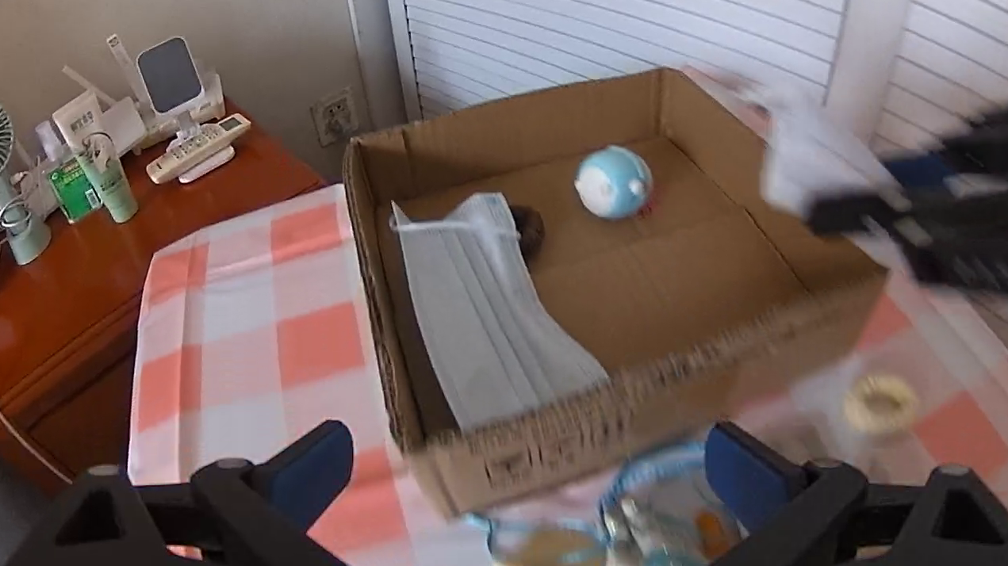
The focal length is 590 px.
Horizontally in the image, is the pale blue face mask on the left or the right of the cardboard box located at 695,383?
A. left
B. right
A.
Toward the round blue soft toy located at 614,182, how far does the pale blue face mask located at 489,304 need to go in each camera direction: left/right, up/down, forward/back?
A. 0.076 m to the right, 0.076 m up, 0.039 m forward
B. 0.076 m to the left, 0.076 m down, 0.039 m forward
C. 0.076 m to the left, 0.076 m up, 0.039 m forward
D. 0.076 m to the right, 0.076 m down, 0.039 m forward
A.
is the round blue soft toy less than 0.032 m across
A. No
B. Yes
A.
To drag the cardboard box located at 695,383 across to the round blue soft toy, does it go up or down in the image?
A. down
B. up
B.
